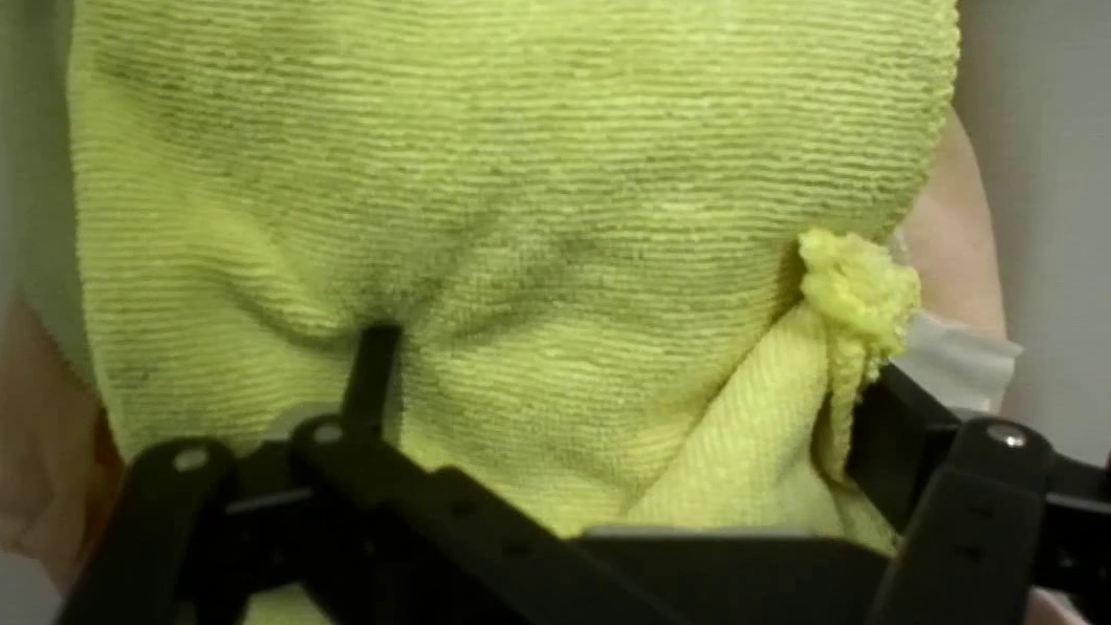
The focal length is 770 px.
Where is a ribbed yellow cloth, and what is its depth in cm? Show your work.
Position in the image: (518, 110)
Edges: (75, 181), (906, 212)
Size in the image = √((906 - 75)² + (212 - 181)²) = 832 px
Actual size ≈ 14.8 cm
Depth = focal length · actual size / size in the image = 770 · 14.8 / 832 = 13.7 cm
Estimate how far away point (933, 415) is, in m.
0.12
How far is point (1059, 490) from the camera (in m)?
0.11
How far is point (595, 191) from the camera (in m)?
0.13
